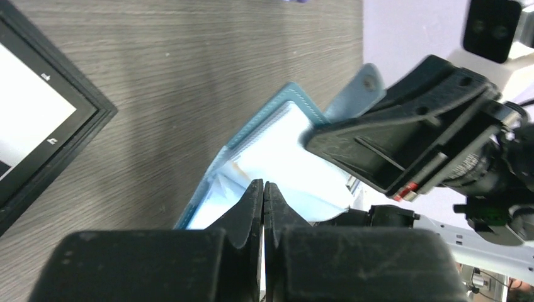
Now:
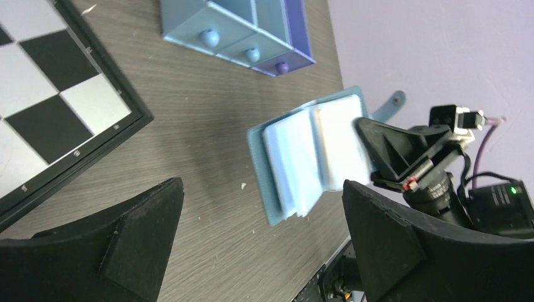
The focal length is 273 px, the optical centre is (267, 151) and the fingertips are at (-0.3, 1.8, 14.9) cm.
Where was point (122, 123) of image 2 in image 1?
[60, 132]
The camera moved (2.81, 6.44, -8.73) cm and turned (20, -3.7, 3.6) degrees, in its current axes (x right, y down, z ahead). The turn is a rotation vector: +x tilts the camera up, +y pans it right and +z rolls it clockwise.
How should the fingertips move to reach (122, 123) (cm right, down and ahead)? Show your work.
In image 1: (60, 132)
Lens distortion: small
Without the rotation = (60, 132) rotated by (-20, 3.7, -3.6) degrees = (80, 241)
Parallax in y = 241 - 123 = 118 px
Pixels from centre = 241 - 151 = 90 px
Depth = (focal length * move down - pixels from centre * move ahead) / parallax = (273 * 6.44 - 90 * (-8.73)) / 118 = (1758.12 - (-785.7)) / 118 = 2543.82 / 118 = 21.6 cm
Right of the camera = (x - centre x) * depth / focal length = (122 - 267) * 21.6 / 273 = -11.5 cm
Down from the camera = (y - centre y) * depth / focal length = (123 - 151) * 21.6 / 273 = -2.2 cm
From the fingertips = (right, down, depth) - fingertips = (-11.5, -2.2, 21.6) - (-0.3, 1.8, 14.9) = (-11.2, -4.0, 6.7) cm
Between the fingers? no
